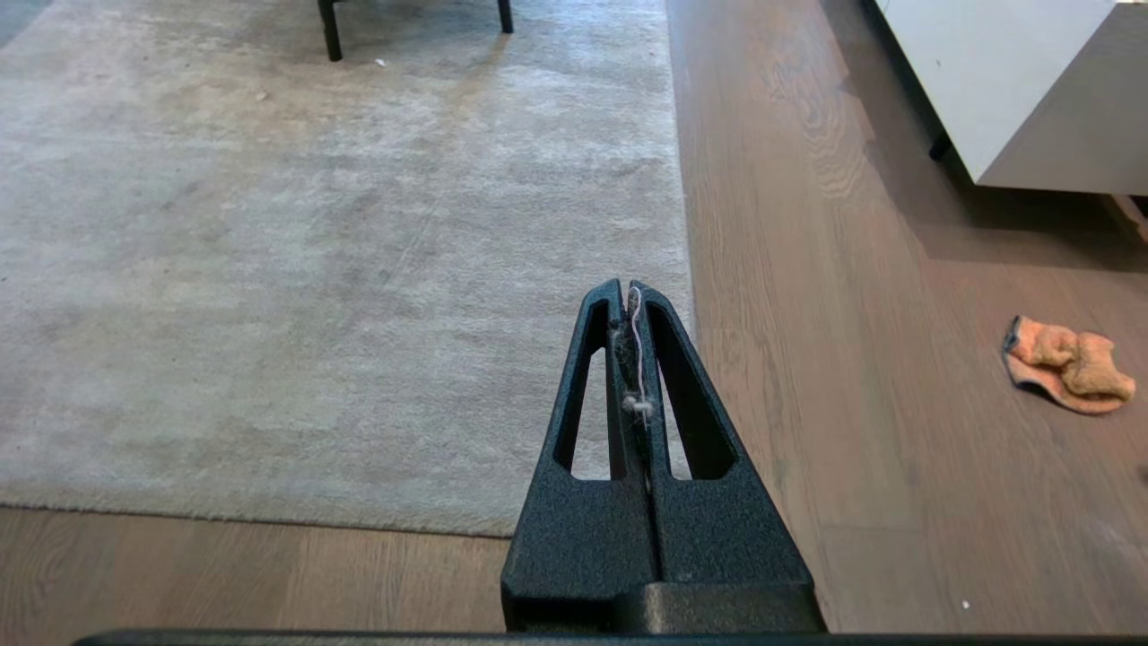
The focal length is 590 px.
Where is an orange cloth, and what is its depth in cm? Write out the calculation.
Pixel: (1058, 360)
Edge pixels: (1060, 403), (1077, 335)
Apparent size = √((1077 − 1060)² + (403 − 335)²) = 70 px
Physical size ≈ 10.9 cm
Depth = focal length × physical size ÷ apparent size = 590 × 10.9 ÷ 70 = 91.9 cm
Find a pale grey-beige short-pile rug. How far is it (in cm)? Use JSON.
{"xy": [312, 236], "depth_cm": 98.3}
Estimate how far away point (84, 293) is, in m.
0.89
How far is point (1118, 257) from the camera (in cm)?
107.1
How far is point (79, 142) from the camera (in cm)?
108.7
